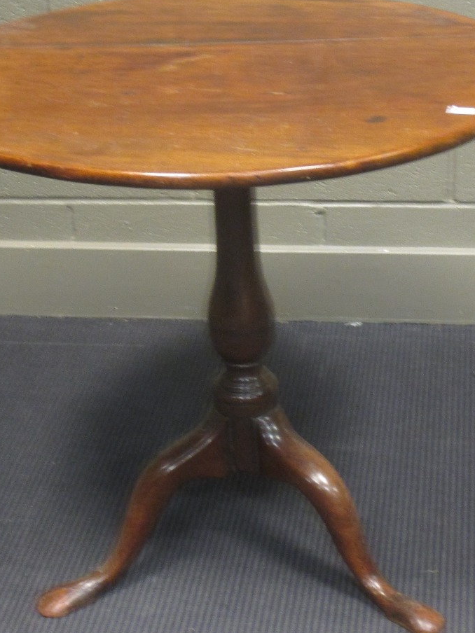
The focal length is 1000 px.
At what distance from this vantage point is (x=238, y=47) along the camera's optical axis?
4.18 feet

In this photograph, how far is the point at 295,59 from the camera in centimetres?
123

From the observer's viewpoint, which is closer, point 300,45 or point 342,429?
point 300,45

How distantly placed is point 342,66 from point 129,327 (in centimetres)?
108

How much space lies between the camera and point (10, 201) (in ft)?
6.90

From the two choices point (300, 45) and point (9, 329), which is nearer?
point (300, 45)

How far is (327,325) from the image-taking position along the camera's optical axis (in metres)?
2.12

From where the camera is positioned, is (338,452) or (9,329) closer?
(338,452)

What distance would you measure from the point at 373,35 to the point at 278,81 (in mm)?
213

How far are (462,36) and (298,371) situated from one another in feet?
2.79

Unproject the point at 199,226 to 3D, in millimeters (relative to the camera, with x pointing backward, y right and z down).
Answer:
(-2067, -79, -186)

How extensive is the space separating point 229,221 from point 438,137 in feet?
1.26

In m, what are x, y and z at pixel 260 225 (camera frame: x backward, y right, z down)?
(-2.05, 0.05, -0.19)

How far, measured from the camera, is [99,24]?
4.63ft

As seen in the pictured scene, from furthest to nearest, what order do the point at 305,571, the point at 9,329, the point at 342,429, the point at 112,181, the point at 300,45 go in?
the point at 9,329 → the point at 342,429 → the point at 305,571 → the point at 300,45 → the point at 112,181

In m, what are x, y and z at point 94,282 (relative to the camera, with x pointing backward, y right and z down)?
(-2.15, -0.31, -0.07)

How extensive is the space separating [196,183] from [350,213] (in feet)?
3.61

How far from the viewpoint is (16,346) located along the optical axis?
2109mm

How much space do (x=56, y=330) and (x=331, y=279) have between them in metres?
0.60

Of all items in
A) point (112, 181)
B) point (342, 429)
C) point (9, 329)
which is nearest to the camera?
point (112, 181)

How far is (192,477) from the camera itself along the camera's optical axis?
1.51 meters

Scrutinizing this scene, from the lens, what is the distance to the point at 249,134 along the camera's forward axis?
40.3 inches

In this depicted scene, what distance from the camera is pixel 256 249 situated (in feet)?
4.88
